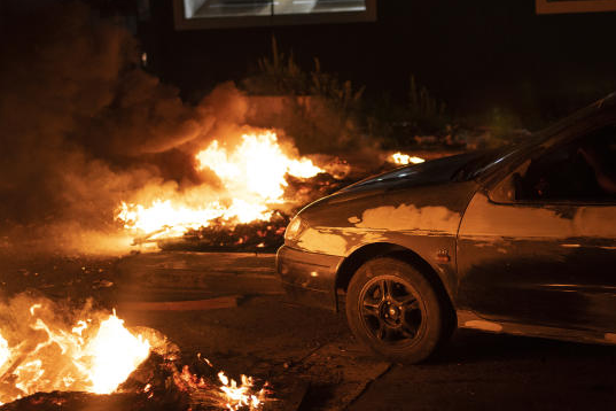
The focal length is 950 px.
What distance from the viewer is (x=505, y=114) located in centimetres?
1612

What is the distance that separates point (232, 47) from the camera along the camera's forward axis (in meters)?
18.4

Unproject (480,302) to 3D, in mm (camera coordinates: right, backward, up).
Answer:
(941, -5169, -531)

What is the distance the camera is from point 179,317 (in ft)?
22.4

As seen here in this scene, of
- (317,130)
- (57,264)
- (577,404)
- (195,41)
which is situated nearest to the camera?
(577,404)

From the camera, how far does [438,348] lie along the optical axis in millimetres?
5432

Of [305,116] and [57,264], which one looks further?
[305,116]

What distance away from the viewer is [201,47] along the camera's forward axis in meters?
18.6

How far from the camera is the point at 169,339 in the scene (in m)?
6.30

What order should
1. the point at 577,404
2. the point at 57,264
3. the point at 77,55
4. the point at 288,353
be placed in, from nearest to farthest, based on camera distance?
the point at 577,404 → the point at 288,353 → the point at 57,264 → the point at 77,55

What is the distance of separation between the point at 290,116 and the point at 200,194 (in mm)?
2866

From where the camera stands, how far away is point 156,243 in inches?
335

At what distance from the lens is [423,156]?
11843mm

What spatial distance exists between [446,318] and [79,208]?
5470 millimetres

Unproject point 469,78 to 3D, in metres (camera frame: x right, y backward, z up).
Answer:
(2.89, -16.72, 2.27)

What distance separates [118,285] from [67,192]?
106 inches

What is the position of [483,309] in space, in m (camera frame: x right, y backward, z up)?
(0.96, -5.18, -0.57)

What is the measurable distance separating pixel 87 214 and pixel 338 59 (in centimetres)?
885

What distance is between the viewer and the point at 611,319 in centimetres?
479

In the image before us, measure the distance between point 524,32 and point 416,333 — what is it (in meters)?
11.7

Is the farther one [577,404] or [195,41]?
[195,41]

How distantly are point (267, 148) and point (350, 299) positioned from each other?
5476 mm
